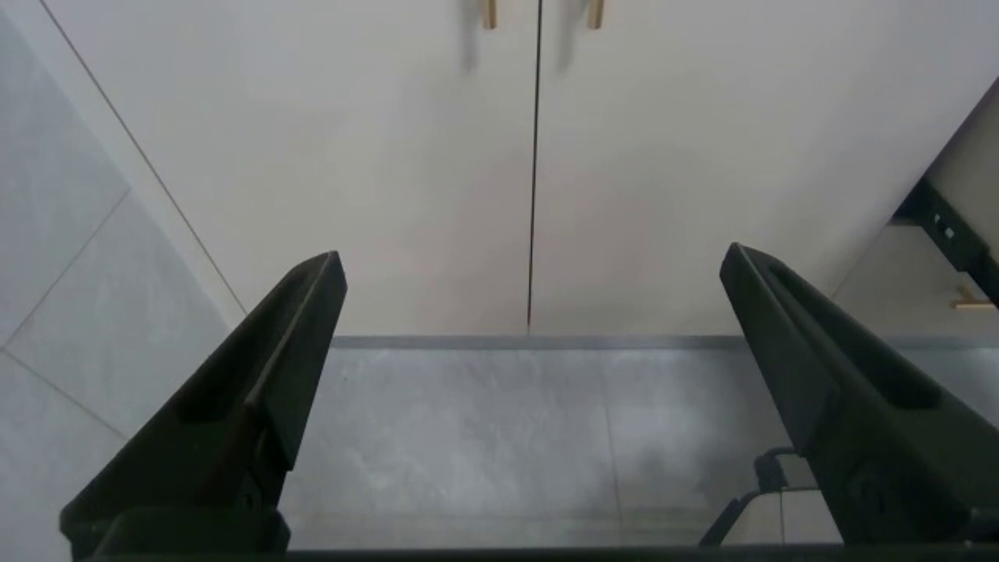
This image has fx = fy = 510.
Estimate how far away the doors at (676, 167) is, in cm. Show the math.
True size: about 39.8 cm
Opposite edges: (539, 167), (927, 167)
Size in pixels = 927 - 539 = 388 px
Distance = focal length * true size / size in pixels = 510 * 39.8 / 388 = 52.3 cm
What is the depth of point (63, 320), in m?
0.456
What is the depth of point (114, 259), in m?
0.507
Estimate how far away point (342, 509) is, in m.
0.660
